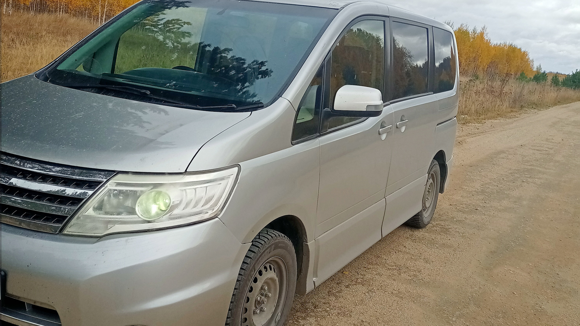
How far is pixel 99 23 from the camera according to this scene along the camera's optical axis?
19.8m

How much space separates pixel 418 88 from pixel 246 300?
2.72 metres

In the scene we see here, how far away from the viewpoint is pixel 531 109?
20.7 metres

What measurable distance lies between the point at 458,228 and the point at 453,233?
8.6 inches

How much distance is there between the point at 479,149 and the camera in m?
10.2

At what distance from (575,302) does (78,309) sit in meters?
3.74

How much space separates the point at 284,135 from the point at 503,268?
2.95 meters

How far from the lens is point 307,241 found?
2969 millimetres

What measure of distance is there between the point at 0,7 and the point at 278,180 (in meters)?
15.3

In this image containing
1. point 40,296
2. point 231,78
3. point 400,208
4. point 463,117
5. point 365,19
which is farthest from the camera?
point 463,117

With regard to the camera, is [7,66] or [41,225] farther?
[7,66]

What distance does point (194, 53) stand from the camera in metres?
3.21

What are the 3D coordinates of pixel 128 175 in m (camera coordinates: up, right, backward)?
(-0.05, -0.65, -2.05)

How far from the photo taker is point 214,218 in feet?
7.11

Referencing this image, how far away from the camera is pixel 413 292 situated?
3945 millimetres

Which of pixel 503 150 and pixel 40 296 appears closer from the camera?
pixel 40 296

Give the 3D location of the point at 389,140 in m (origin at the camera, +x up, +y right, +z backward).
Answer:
(0.17, 0.75, -3.85)

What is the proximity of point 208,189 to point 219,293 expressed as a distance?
47 cm

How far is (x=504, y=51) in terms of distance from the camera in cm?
4803

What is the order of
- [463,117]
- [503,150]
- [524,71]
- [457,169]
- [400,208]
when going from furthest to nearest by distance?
1. [524,71]
2. [463,117]
3. [503,150]
4. [457,169]
5. [400,208]

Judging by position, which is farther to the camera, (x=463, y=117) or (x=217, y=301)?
(x=463, y=117)

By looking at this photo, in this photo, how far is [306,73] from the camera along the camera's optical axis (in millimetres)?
2852

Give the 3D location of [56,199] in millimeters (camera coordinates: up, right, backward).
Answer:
(-145, -925, -2023)
